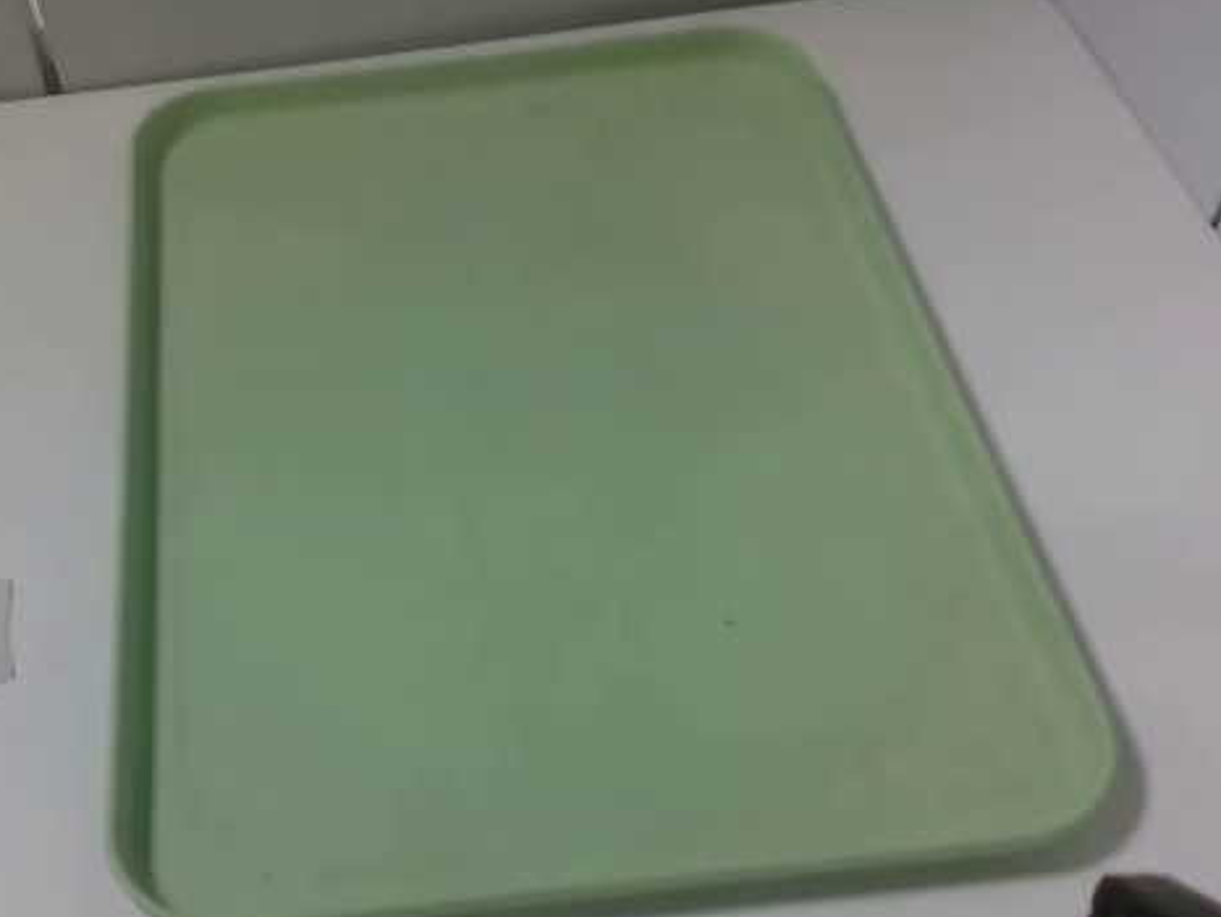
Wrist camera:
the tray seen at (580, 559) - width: 10.5 inches
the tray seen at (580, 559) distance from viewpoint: 19.0 inches
